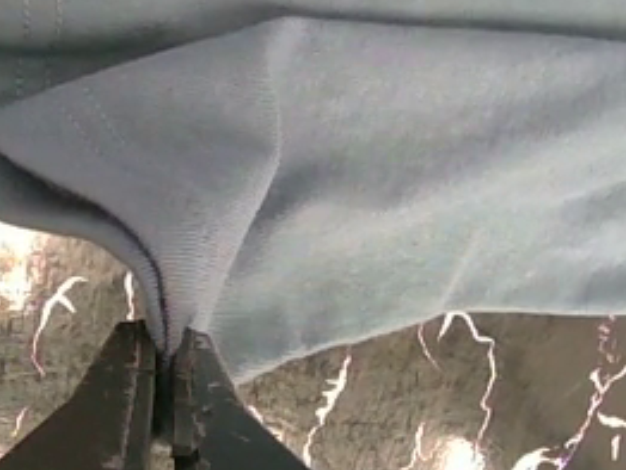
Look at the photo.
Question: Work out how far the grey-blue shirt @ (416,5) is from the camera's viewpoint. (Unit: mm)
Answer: Looks like 210 mm.

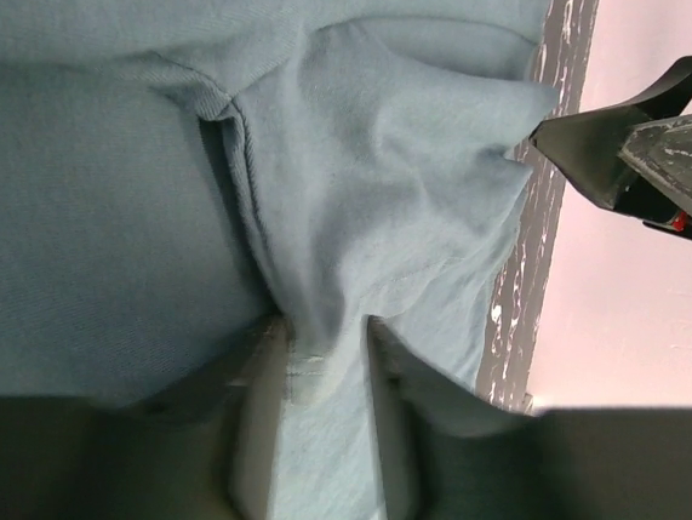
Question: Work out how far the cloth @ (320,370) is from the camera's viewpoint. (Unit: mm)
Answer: Looks like 162 mm.

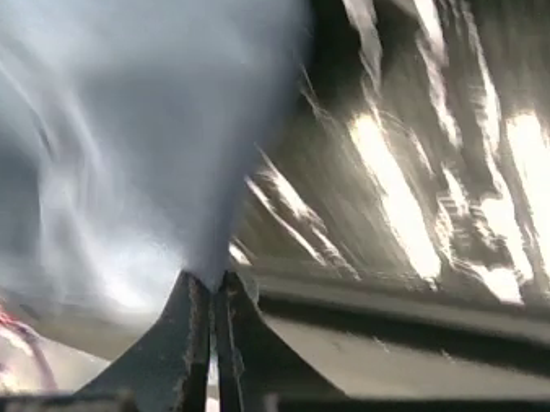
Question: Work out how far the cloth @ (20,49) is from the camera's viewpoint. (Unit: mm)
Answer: Looks like 200 mm.

